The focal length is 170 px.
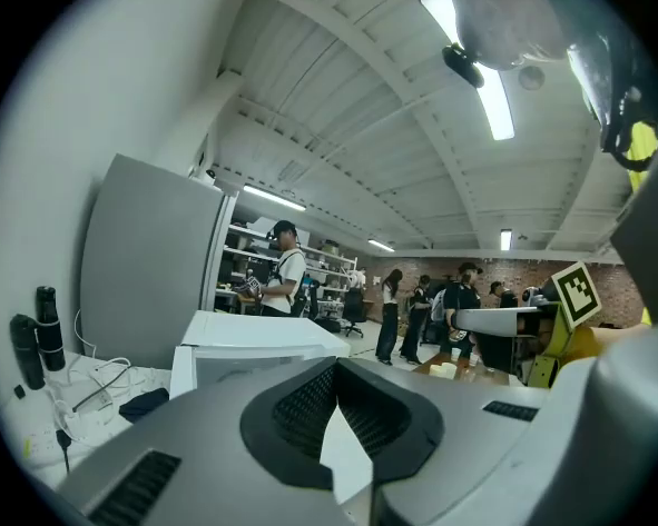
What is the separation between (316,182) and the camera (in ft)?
9.544

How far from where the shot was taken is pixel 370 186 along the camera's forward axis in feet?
8.816

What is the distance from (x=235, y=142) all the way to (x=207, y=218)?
2.334 metres

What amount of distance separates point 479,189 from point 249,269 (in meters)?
3.821

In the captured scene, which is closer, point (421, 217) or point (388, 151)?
point (388, 151)

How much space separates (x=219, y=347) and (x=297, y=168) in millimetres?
2847

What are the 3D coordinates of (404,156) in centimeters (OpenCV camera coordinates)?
(94.4, -138.3, 183.7)

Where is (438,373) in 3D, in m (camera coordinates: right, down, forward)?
(0.560, 0.570, 0.667)

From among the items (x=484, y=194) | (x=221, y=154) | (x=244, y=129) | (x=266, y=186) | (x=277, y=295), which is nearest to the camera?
(x=277, y=295)

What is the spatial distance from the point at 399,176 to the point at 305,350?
262.8cm

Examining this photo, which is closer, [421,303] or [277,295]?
[277,295]

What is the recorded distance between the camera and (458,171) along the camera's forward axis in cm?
166.2

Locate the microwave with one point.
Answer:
[249, 337]

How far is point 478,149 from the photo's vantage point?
1.292 meters

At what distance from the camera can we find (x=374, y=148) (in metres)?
1.846

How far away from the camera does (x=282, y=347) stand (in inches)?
15.49

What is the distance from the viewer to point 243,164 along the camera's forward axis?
2.570 m

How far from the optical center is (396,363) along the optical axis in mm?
2418
